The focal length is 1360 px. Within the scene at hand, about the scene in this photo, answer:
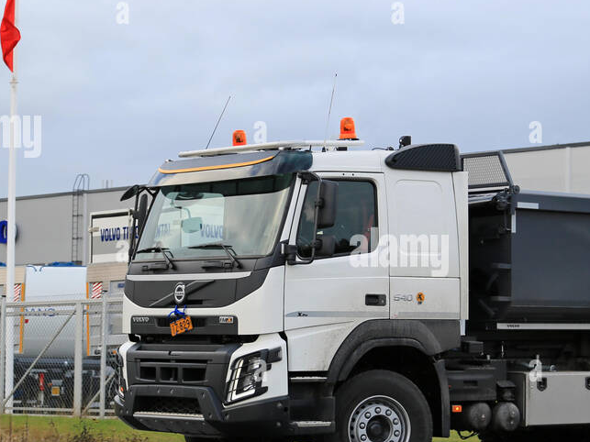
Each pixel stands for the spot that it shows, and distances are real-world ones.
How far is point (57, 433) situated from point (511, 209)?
8394mm

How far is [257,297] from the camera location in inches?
480

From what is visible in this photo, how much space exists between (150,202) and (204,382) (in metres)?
2.25

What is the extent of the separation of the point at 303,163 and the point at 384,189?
3.09 feet

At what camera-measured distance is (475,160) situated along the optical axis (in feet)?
47.4

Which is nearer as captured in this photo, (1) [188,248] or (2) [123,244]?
(1) [188,248]

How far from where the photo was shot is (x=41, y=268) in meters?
33.8

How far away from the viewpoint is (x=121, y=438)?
1865cm

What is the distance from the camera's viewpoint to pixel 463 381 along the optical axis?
44.7 feet

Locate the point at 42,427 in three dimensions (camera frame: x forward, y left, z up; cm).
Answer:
(2036, 374, -308)

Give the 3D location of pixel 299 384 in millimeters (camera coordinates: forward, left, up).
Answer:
(12384, -40, -1497)

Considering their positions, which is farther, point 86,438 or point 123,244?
point 123,244

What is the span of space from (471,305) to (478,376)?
0.73 metres

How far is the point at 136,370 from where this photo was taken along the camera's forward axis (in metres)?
13.1

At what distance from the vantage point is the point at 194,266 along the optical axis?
12761 mm

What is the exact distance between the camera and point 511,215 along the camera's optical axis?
13584 millimetres

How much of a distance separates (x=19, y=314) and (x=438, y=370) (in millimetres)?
16057

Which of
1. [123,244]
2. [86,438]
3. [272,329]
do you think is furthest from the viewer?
[123,244]

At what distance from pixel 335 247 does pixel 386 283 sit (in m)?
0.69

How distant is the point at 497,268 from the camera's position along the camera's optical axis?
44.9 ft

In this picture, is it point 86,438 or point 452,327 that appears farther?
point 86,438

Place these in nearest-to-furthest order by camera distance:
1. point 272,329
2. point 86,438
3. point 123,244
1. point 272,329
2. point 86,438
3. point 123,244

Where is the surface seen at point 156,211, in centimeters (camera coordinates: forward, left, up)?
(1353, 136, 9)
